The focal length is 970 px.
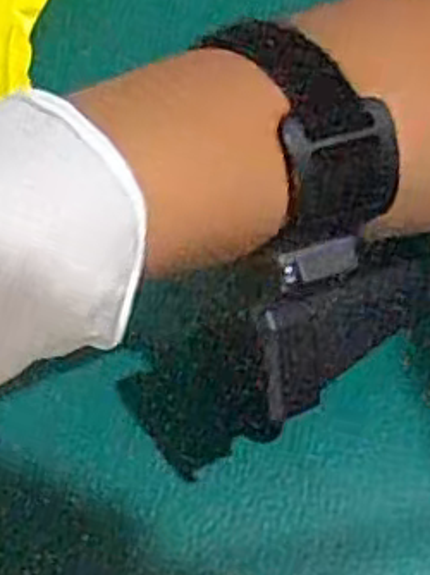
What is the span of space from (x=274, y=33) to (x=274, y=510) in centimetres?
14.6

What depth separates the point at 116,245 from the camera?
21.8 cm

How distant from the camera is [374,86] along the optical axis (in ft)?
1.101

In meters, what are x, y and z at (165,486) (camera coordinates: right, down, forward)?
(-0.016, 0.063, 0.305)

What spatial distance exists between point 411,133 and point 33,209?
174mm

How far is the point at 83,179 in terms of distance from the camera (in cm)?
21.6

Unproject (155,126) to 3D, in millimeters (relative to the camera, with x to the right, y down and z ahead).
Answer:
(-16, -42, 255)

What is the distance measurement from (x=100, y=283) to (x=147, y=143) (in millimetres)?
51

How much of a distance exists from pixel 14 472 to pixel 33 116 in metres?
0.122

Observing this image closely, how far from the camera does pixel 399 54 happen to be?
1.077 ft

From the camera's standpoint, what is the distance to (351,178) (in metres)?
0.272

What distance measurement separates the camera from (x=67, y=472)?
301 mm

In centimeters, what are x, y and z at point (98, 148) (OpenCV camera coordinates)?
(-2.7, -3.2, 22.1)

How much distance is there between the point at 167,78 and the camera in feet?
0.864

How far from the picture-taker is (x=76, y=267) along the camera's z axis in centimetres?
21.3

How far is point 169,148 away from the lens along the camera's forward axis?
0.826 ft
